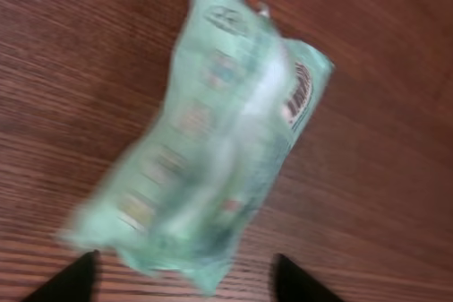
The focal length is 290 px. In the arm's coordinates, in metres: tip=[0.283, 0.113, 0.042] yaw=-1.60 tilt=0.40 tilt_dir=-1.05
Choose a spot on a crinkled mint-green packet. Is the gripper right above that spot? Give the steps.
Crinkled mint-green packet: at (166, 213)
Where the gripper would land: (159, 226)
Gap right in the image ~ 0.003 m
Gap up in the image ~ 0.005 m
Image right, in the arm's axes = (cos(yaw), sin(yaw)) = (cos(-1.60), sin(-1.60)) = (-0.029, -1.000)
Image up, in the arm's axes = (-sin(yaw), cos(yaw)) = (1.000, -0.029)
Move = gap right * image right + gap up * image up = 0.003 * (-0.029, -1.000) + 0.005 * (1.000, -0.029) = (0.005, -0.003) m
Target = tip + move = (0.283, 0.113) + (0.005, -0.003) = (0.288, 0.110) m
Distance to move = sqrt(0.005**2 + (-0.003)**2) = 0.006 m
Lined up (within 0.02 m)? 0.006 < 0.02, so yes
